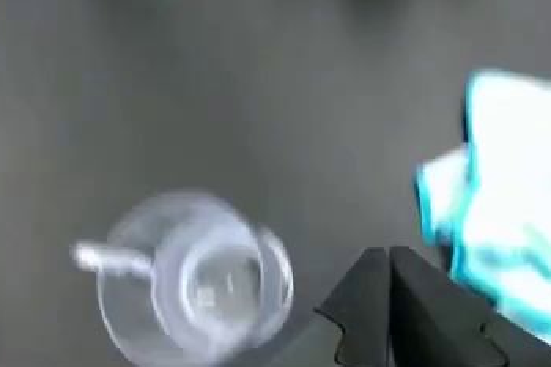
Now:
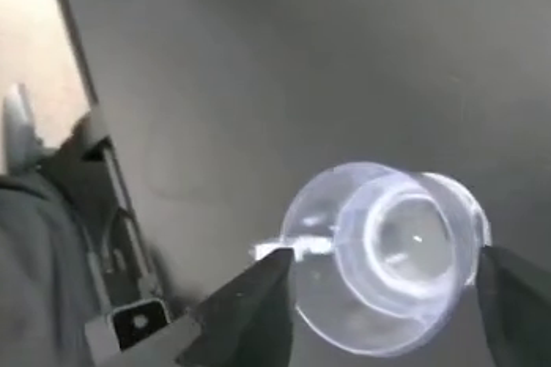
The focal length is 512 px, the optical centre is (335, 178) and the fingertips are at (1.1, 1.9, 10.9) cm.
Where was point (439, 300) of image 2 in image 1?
[227, 347]
